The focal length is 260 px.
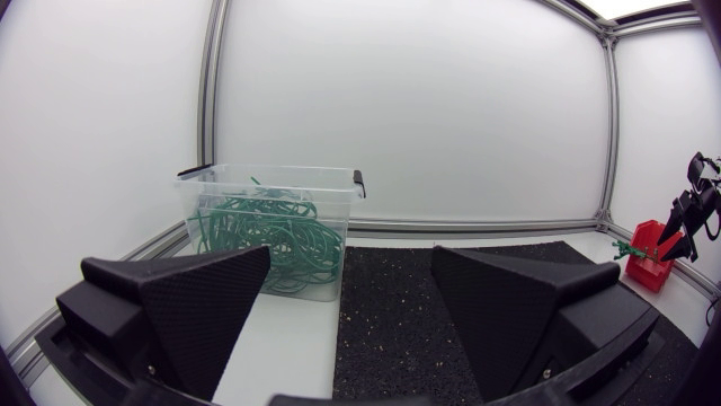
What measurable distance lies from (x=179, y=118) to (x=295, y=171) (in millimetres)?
314

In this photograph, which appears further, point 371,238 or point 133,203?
point 371,238

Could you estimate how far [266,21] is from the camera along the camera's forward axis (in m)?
0.54

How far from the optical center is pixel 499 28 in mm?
530

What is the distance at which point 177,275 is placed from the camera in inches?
1.94

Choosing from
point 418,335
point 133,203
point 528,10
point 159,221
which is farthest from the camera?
point 528,10

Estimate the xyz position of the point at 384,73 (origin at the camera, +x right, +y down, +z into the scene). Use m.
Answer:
(0.084, -0.266, 0.573)

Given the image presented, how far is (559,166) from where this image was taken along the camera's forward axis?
2.004 ft

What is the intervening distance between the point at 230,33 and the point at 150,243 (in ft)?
1.81

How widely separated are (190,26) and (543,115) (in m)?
0.98

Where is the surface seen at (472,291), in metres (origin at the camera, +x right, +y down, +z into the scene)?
(0.041, 0.036, 0.073)

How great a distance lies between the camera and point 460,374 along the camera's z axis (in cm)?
19.7

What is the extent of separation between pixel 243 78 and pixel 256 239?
453 mm

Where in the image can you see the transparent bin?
[265,173]

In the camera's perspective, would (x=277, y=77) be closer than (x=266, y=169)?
No

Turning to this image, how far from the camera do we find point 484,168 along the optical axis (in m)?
0.62

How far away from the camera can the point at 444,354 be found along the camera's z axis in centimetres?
23.1

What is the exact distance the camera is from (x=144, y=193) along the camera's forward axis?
379 mm
